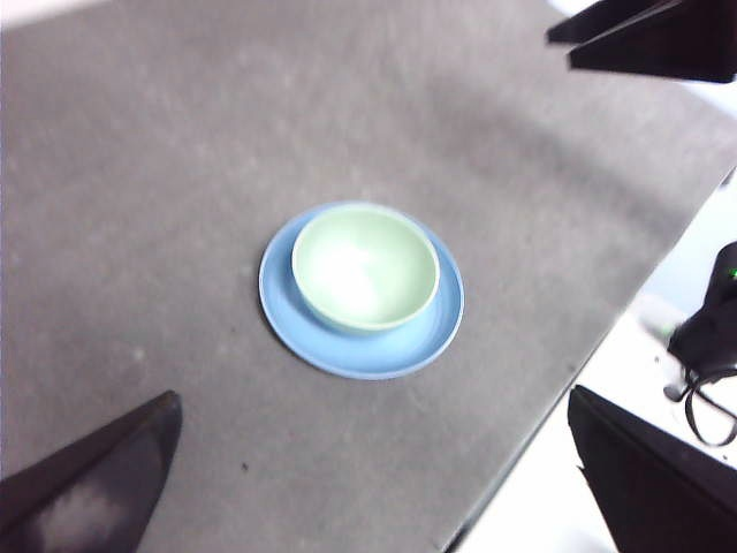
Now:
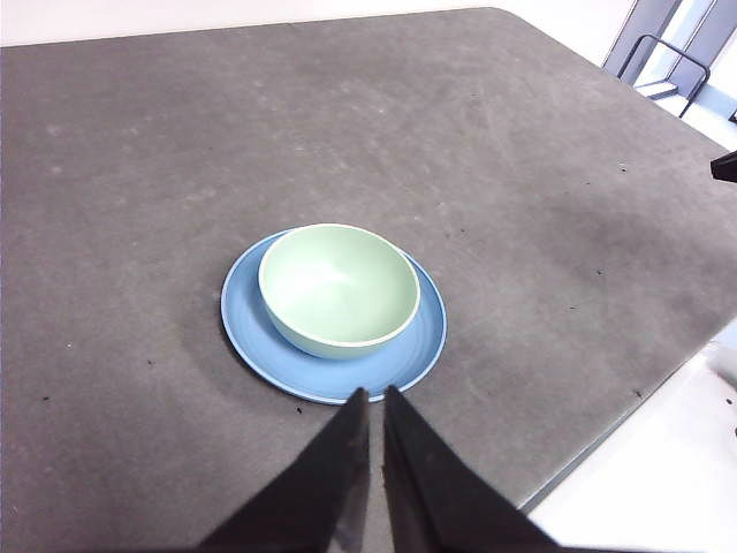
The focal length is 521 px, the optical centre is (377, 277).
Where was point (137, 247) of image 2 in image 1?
[42, 312]
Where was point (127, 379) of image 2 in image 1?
hidden
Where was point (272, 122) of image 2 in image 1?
[166, 120]
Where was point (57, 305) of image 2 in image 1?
out of view
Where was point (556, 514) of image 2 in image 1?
[502, 512]
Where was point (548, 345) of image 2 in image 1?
[484, 334]
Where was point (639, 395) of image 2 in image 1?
[573, 369]
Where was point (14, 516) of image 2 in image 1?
out of view
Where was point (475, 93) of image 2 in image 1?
[387, 38]
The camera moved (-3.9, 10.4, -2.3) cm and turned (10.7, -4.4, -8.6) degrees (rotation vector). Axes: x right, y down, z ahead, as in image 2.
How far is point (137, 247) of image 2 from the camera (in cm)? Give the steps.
Match in image 1: (42, 312)
Lens distortion: small
Corrected for the turn = (42, 312) rotated by (-10.7, 4.4, 8.6) degrees = (81, 361)
Parallax in y = 361 - 247 = 114 px
Pixels from centre = 361 - 277 = 84 px
Depth = (focal length * move down - pixels from centre * move ahead) / parallax = (521 * 10.4 - 84 * (-2.3)) / 114 = (5418.4 - (-193.2)) / 114 = 5611.6 / 114 = 49.2 cm
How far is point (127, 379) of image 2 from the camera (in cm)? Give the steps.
Match in image 1: hidden, so can't triangulate
Depth by eye ≈ 40.2 cm
